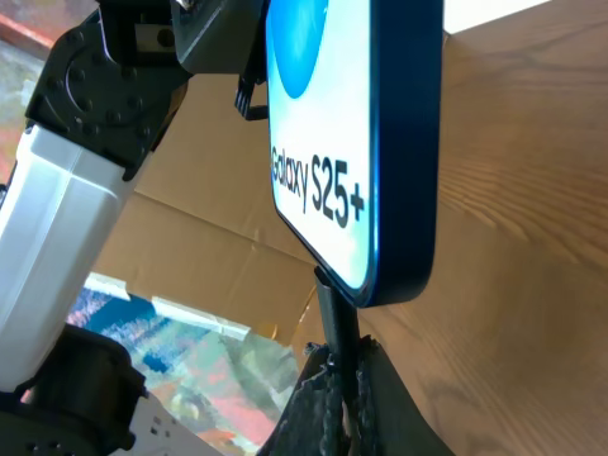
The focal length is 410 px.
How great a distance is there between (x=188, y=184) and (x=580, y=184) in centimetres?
73.4

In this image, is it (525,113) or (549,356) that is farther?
(525,113)

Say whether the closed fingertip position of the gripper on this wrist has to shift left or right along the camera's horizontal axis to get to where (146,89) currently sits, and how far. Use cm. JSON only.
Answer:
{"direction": "left", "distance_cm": 8.5}

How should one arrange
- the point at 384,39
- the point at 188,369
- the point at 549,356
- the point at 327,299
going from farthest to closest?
the point at 188,369, the point at 549,356, the point at 327,299, the point at 384,39

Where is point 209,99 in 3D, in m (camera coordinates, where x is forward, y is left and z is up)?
(0.873, 0.195, 0.269)

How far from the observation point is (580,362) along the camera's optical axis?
1.116ft

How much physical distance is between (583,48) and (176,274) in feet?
2.798

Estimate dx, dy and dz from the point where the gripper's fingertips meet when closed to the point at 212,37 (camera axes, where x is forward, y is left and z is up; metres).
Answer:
(0.014, 0.031, 0.084)

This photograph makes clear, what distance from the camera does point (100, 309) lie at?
952 mm

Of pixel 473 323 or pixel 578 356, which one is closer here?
pixel 578 356

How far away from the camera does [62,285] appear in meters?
0.250

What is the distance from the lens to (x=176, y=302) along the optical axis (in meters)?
0.965

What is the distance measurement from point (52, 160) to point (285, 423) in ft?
0.685

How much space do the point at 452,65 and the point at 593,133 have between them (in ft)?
1.455

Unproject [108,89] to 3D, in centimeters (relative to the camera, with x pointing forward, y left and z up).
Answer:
(20.7, 9.5, 6.8)

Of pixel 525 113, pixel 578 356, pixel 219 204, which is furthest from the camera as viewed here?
pixel 219 204

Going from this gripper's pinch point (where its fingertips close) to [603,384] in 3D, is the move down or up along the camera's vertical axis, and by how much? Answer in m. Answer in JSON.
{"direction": "down", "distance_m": 0.094}

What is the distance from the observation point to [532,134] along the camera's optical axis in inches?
20.17

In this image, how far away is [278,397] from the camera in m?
1.067

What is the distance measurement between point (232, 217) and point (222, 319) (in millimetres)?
251

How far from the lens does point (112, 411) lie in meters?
0.321

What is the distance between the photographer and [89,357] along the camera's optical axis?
0.324m

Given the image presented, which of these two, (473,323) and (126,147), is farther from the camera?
(473,323)

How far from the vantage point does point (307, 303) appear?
40.27 inches

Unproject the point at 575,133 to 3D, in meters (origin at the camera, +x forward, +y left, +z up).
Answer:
(0.447, -0.313, 0.109)

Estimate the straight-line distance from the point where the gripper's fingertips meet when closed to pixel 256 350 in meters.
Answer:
0.991

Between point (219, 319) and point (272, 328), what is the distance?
0.131 meters
